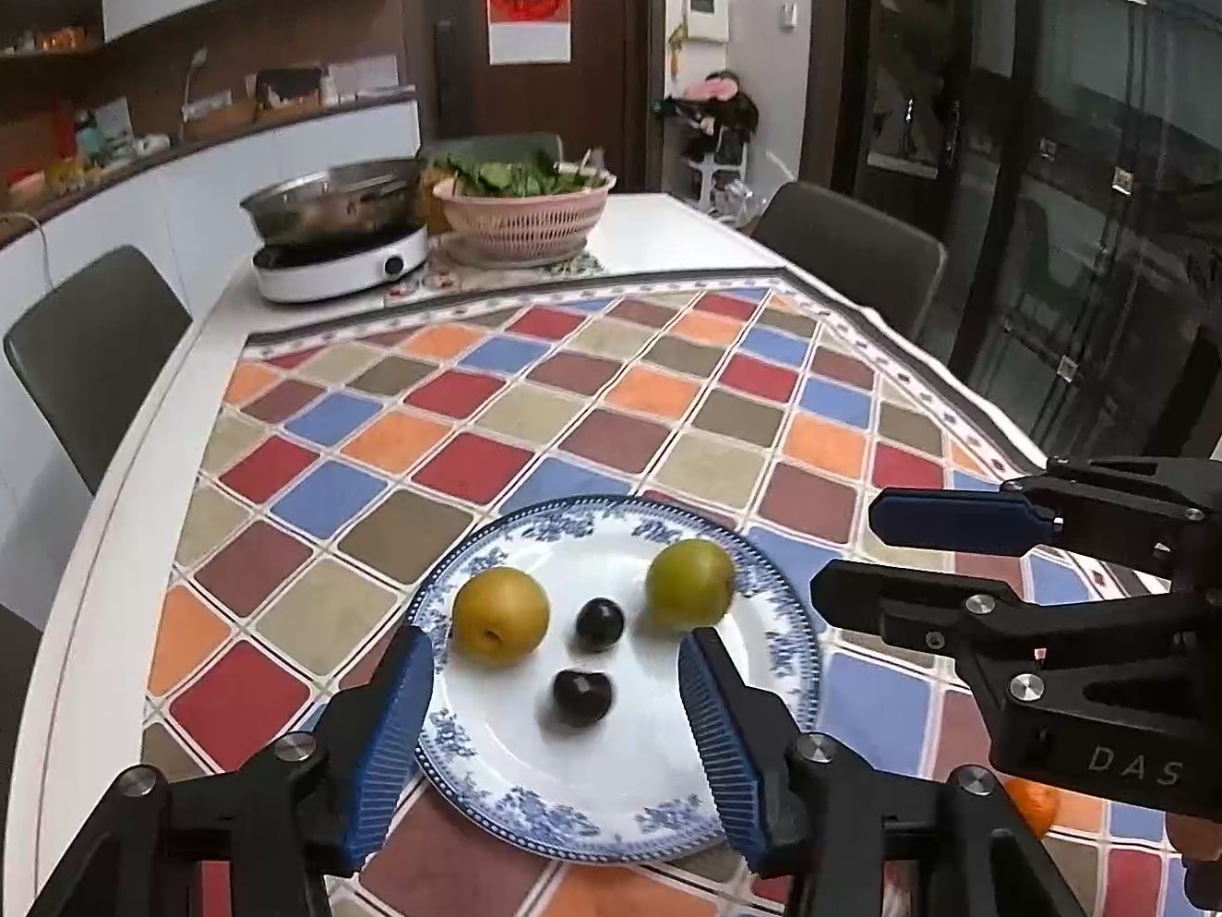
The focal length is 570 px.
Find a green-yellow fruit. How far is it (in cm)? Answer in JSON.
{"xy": [692, 578], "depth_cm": 27.2}
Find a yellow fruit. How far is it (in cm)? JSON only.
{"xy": [503, 611], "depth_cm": 26.0}
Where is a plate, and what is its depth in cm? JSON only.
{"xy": [620, 790], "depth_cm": 22.8}
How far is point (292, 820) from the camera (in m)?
0.064
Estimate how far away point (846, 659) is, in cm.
27.7
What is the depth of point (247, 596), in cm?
31.9
